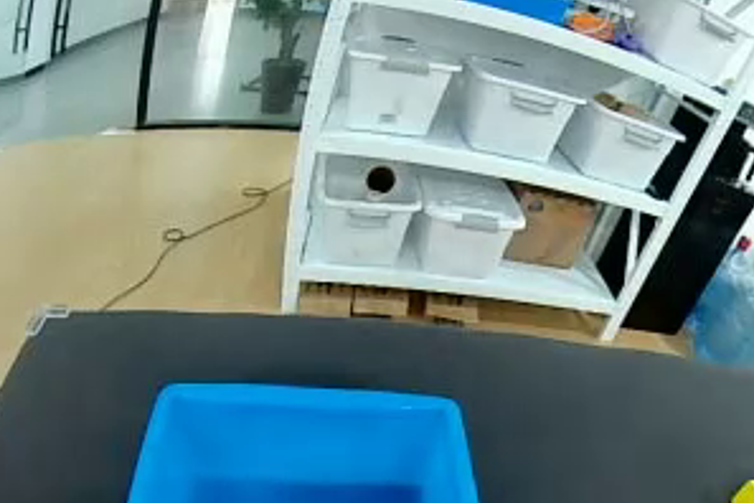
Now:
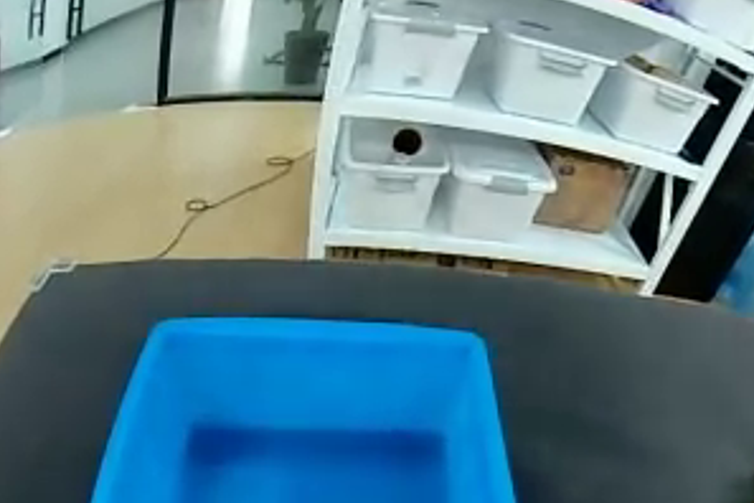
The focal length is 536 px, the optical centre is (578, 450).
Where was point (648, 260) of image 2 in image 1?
[615, 295]
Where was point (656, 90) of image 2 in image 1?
[624, 127]
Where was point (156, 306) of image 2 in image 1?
[152, 358]
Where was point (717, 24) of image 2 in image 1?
[684, 61]
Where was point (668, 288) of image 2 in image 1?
[635, 321]
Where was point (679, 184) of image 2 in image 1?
[645, 220]
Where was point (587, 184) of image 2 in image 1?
[556, 220]
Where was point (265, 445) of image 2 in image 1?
[262, 497]
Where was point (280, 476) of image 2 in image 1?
out of view
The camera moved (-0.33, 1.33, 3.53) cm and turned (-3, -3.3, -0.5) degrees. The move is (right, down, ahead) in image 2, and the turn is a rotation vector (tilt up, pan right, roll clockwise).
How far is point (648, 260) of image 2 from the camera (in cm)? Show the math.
Same point in image 1: (615, 295)
Lens distortion: too large to triangulate
Depth ≈ 176.6 cm
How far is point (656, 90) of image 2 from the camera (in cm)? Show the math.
Same point in image 1: (624, 127)
Lens distortion: too large to triangulate
Depth ≈ 119.8 cm
